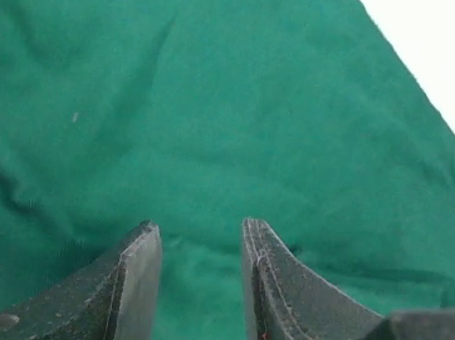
What's the distance from the claw tips to the green cloth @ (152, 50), in mm? Digits only.
=> 96
